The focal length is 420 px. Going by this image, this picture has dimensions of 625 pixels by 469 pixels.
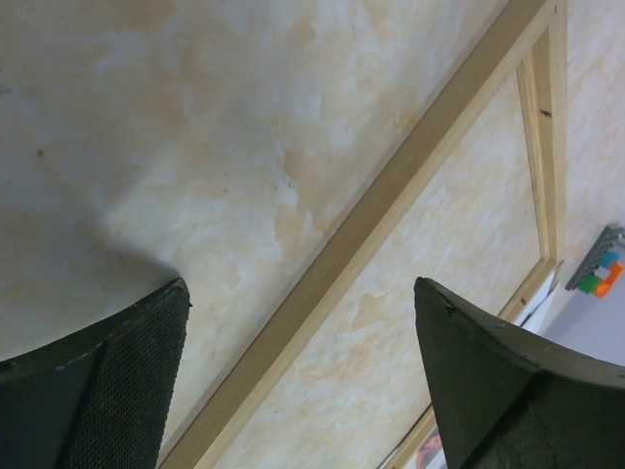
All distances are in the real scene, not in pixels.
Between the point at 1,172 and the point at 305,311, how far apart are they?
129 millimetres

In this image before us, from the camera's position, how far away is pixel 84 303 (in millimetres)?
126

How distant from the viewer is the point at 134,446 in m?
0.10

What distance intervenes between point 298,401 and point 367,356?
64 mm

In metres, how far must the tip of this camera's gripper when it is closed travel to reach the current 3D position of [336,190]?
0.05

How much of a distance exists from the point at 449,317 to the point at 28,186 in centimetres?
11.1

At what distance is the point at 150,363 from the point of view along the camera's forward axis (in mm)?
110

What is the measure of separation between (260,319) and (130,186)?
9.5 centimetres

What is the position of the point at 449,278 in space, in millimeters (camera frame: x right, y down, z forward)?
(107, 35, 334)

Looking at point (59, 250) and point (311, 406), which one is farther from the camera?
point (311, 406)

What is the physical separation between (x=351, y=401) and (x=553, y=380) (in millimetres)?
279

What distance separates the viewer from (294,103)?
0.466 ft

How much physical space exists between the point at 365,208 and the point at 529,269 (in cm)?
37.8

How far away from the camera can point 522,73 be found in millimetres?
236

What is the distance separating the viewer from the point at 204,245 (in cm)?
14.7

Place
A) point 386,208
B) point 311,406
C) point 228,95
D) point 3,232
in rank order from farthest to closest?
point 311,406
point 386,208
point 228,95
point 3,232

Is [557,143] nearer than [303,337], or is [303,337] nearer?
[303,337]

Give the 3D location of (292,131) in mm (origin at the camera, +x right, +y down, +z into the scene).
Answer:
(-7, -36, 148)

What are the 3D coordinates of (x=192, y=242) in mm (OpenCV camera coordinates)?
(-41, 3, 143)

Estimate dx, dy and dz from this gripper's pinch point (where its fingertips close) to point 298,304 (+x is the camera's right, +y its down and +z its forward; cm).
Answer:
(-0.3, 1.3, 4.5)

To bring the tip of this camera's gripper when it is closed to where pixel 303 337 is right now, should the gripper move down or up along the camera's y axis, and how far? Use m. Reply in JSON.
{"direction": "down", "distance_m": 0.029}

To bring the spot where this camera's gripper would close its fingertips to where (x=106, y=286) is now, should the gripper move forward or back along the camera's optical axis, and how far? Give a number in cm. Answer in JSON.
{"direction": "back", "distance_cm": 2.0}

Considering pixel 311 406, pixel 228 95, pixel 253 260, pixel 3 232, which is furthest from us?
pixel 311 406

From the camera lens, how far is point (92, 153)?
10.6cm

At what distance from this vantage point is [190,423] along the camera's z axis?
7.81 inches

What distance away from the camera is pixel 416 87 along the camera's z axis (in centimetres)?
18.2

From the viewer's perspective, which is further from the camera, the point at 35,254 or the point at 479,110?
the point at 479,110
